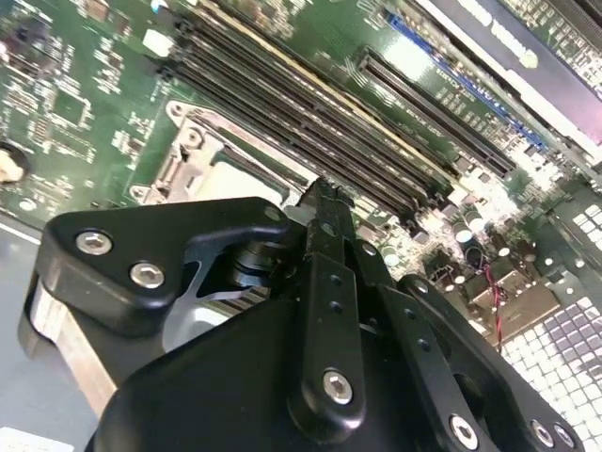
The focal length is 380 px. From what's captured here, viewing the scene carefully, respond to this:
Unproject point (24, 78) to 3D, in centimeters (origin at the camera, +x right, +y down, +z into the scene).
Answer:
(-12.8, -6.8, 17.3)

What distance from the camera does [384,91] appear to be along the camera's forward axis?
0.168 m

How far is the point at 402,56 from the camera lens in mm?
158

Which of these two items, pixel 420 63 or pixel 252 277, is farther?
pixel 420 63

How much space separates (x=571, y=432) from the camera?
81mm

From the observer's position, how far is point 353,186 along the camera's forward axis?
0.194 metres

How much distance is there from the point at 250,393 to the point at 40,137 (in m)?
0.193

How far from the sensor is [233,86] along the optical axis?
0.167 metres

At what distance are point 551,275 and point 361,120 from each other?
129 millimetres

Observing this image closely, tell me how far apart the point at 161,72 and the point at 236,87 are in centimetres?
3.2

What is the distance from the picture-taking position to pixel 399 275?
229 mm

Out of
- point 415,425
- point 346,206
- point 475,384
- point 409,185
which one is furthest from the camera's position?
point 409,185

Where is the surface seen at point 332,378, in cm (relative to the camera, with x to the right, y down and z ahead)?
(0.6, 2.6, 6.4)

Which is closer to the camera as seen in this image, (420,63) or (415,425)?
(415,425)

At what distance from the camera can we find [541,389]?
0.178m

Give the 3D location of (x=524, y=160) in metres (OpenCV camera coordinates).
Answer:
(0.111, -0.031, 0.182)

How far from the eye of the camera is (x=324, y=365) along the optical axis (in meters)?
0.065

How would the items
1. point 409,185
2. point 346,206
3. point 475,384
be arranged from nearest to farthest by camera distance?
point 475,384, point 346,206, point 409,185

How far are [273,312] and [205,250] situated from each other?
0.076 ft

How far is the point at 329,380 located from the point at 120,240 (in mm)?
48

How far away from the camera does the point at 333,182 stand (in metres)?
0.195

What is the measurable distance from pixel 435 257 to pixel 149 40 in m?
0.183

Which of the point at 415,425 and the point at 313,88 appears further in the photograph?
the point at 313,88
